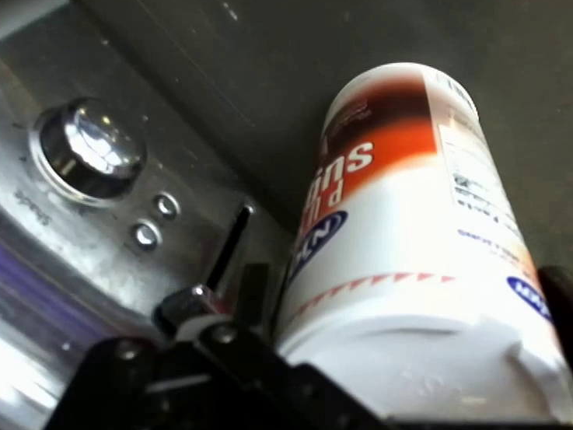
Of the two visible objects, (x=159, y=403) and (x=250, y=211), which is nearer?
(x=159, y=403)

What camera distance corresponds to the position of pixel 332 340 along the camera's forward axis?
13.1 cm

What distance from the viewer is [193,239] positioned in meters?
0.226

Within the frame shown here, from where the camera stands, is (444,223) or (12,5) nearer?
(444,223)

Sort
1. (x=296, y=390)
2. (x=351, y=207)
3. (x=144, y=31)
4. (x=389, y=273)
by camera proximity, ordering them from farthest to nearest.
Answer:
(x=144, y=31), (x=351, y=207), (x=389, y=273), (x=296, y=390)

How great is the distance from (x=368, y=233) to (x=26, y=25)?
152 millimetres

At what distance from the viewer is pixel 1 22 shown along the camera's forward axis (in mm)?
212

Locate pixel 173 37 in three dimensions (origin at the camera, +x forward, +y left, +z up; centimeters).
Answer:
(28.8, 5.6, 8.8)

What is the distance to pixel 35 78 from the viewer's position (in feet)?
0.675

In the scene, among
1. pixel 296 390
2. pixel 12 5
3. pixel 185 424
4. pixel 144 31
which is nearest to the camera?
pixel 296 390

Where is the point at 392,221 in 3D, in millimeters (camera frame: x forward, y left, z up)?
(158, -29, -2)

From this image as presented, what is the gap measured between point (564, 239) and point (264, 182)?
6.68 inches

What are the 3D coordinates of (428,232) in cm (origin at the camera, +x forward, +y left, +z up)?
(15.1, -3.8, -0.5)

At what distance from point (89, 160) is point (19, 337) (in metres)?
0.060

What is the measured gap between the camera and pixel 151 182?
223 mm

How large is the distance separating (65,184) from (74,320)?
4.6 cm

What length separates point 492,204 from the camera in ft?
0.575

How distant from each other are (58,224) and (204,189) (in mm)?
73

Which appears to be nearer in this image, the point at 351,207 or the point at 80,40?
the point at 351,207

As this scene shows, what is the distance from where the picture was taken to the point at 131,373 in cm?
10.3

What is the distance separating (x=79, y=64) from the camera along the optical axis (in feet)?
0.741

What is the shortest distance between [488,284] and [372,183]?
5.6 centimetres

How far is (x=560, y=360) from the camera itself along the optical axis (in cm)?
12.8
